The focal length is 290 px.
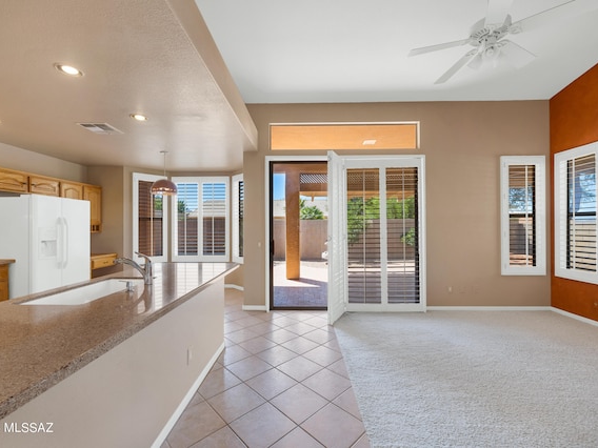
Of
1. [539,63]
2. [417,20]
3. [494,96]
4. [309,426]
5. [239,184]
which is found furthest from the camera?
[239,184]

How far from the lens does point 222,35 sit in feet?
9.64

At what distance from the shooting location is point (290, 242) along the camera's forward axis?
21.1ft

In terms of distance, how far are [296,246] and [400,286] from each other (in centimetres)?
274

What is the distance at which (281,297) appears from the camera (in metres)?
5.14

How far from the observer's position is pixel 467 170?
4.31 m

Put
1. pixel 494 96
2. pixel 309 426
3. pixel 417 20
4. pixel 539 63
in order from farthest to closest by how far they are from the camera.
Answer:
pixel 494 96
pixel 539 63
pixel 417 20
pixel 309 426

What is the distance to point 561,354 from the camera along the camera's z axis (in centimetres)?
285

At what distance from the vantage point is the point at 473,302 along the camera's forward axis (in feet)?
14.1

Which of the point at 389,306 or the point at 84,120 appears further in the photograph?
the point at 389,306

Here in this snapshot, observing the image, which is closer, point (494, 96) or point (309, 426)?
point (309, 426)

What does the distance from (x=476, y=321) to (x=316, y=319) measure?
210 centimetres

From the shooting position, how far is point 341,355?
2.88 m

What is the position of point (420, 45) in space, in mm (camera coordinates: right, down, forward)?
(1298, -1904, 3117)

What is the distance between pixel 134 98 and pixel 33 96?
860mm

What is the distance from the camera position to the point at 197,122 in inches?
120

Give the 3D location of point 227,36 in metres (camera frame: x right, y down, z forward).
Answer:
(-0.72, -1.90, 2.95)

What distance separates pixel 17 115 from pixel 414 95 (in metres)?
4.72

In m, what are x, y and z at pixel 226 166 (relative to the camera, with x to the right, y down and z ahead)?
(-1.36, -1.08, 5.52)

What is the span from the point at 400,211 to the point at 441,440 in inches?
118

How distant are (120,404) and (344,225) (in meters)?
3.31

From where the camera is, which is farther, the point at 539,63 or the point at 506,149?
the point at 506,149

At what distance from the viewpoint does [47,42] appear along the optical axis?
5.74ft
